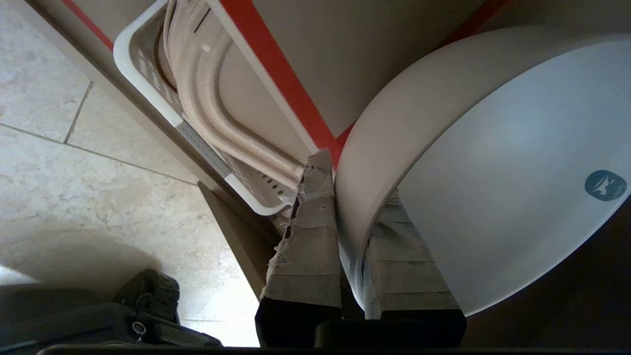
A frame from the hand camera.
Does the spot at pixel (161, 175) appear closer to the camera than the spot at pixel (46, 103) in this picture? True or false?
Answer:
False
Using depth, how far is the spot at pixel (125, 251) from the spot at pixel (161, 42)?
Answer:
49.0 centimeters
Camera-to-spot at pixel (125, 251) range?
Answer:
62.1 centimeters
From the camera's point of view, is the spot at pixel (161, 42) or the spot at pixel (122, 15) farther away?
Answer:
The spot at pixel (122, 15)
From this vantage point, how far off is the spot at pixel (183, 206)?
Answer:
64.8 centimeters
Depth of the spot at pixel (119, 277) from the viewer?
Answer:
63.3 centimeters
